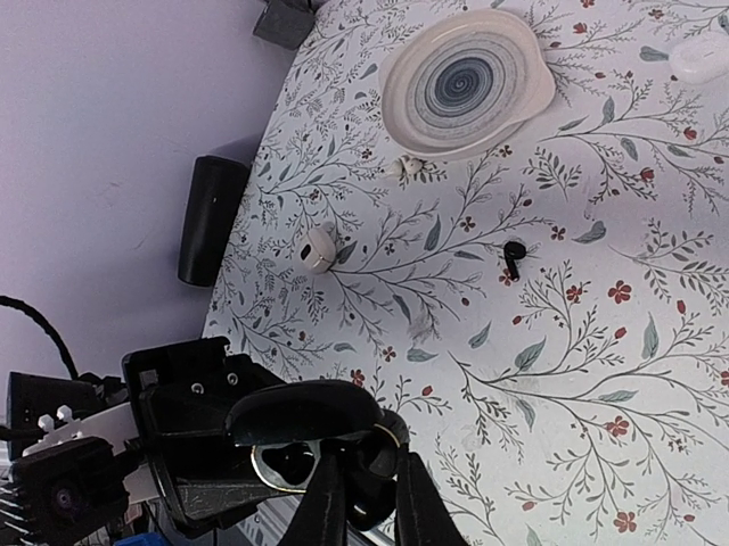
I'm trying to figure out if the swirl-patterned plate at [465, 80] or the black cylinder at [211, 220] is closer to the camera. Which?
The swirl-patterned plate.
Compute the depth of the open case at [285, 461] in camera coordinates. I need it in cm.
Roughly 11.7 centimeters.
What distance separates the spot at pixel [139, 433] from the camera? I need it in cm.
Roughly 15.9 centimeters.
what is distance of the spot at pixel [543, 427] to the camera
I need it in cm.
Roughly 25.3 centimeters.
